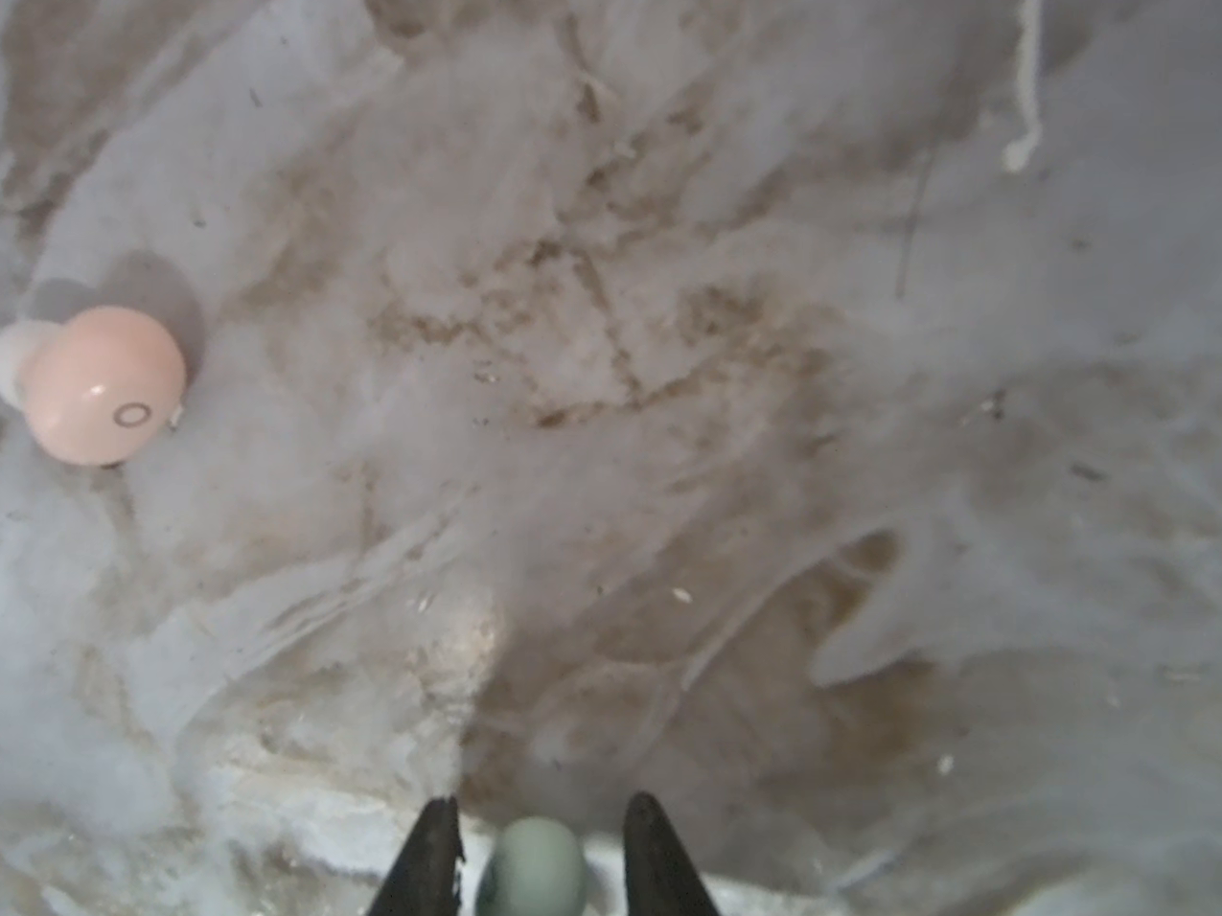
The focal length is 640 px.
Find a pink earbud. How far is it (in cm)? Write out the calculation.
Pixel: (92, 377)
Opposite edges: (28, 424), (157, 321)
Apparent size = √((157 − 28)² + (424 − 321)²) = 165 px
Actual size ≈ 2.0 cm
Depth = focal length × actual size / apparent size = 640 × 2.0 / 165 = 7.8 cm
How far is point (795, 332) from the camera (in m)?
0.075
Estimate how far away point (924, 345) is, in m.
0.073
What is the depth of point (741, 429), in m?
0.079
